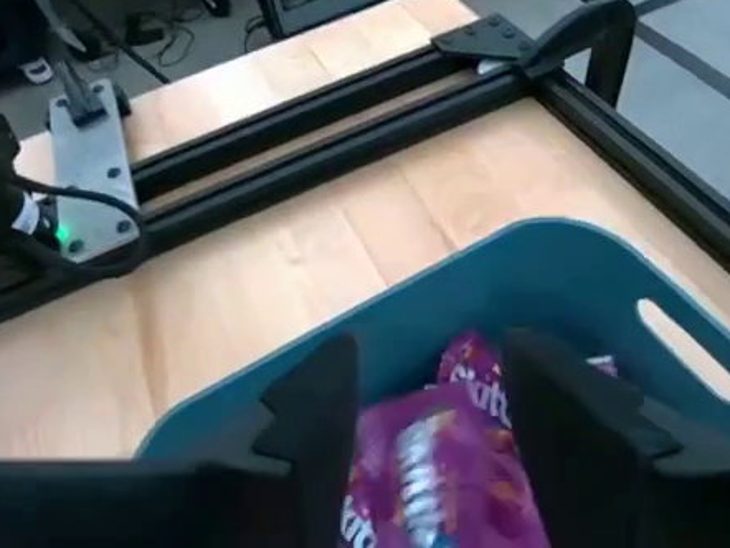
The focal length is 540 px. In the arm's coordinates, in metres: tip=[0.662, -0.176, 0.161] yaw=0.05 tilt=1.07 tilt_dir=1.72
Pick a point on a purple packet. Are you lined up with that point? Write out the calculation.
Purple packet: at (451, 499)
Going straight down, the gripper lands at: (463, 501)
Gap right in the picture ~ -0.004 m
Gap up in the picture ~ 0.002 m
Picture right, in the arm's axes = (cos(yaw), sin(yaw)) = (cos(0.05), sin(0.05)) = (0.999, 0.050)
Picture up, in the arm's axes = (-sin(yaw), cos(yaw)) = (-0.050, 0.999)
Move = gap right * picture right + gap up * picture up = -0.004 * (0.999, 0.050) + 0.002 * (-0.050, 0.999) = (-0.004, 0.002) m
Target = tip + move = (0.662, -0.176) + (-0.004, 0.002) = (0.658, -0.174) m
Distance to move = sqrt((-0.004)**2 + 0.002**2) = 0.004 m
Lined up (within 0.02 m)? 0.004 < 0.02, so yes
